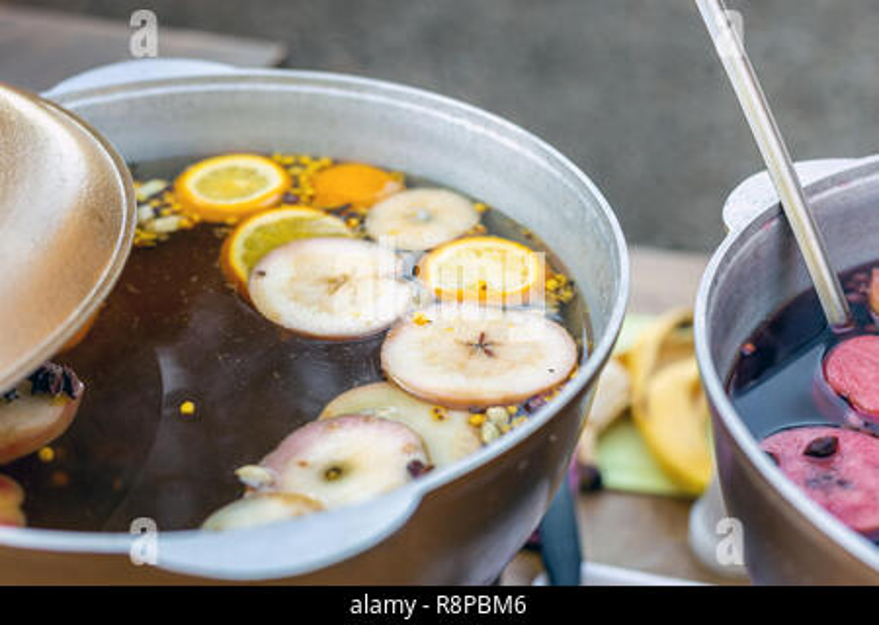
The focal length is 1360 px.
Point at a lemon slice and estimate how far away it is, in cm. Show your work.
Location: (272, 237)
Endpoints: (221, 260), (336, 217)
Size in pixels = √((336 - 221)² + (260 - 217)²) = 123 px
Real size ≈ 5.5 cm
Distance from the camera = focal length · real size / size in pixels = 1360 · 5.5 / 123 = 60.8 cm
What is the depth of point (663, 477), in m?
0.863
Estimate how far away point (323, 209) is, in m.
0.630
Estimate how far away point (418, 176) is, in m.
0.636
